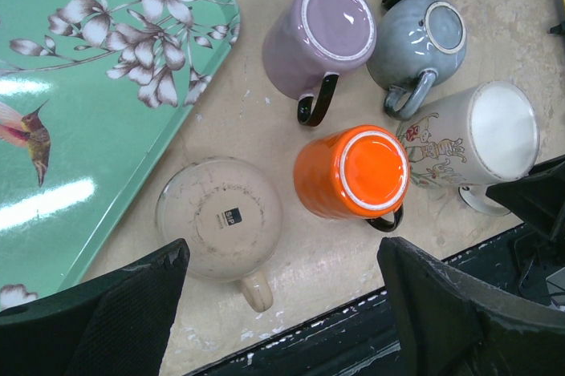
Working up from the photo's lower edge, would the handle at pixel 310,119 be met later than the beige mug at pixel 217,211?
Yes
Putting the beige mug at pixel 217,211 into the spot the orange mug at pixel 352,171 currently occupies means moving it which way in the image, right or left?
Right
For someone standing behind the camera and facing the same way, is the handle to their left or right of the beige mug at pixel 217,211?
Right
